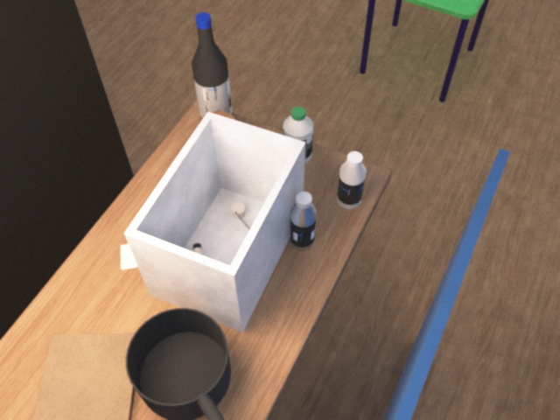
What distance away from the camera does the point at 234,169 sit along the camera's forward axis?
1.229 metres

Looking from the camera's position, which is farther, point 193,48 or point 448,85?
point 193,48

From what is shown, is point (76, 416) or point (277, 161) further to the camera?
point (277, 161)

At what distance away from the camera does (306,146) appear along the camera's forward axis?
130.2 cm

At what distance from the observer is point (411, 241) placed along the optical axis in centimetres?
219.8

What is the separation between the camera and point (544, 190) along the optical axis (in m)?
2.326

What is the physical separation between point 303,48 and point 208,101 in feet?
5.312

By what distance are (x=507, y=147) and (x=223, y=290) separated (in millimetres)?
1827

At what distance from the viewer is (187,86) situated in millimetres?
2681

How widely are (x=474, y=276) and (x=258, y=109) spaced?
1137 mm

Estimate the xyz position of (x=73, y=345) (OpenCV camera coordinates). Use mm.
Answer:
(-375, 245, 1082)

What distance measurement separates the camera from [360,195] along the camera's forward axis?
1.251 metres

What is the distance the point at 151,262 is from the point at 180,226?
149mm

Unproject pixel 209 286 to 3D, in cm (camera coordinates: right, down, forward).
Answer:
(-11.9, 12.9, 100.7)

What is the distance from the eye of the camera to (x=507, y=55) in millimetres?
2777

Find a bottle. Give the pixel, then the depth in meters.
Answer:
(303, 222), 1.129 meters

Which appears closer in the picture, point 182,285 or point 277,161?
point 182,285

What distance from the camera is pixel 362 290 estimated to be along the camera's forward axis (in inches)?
82.00
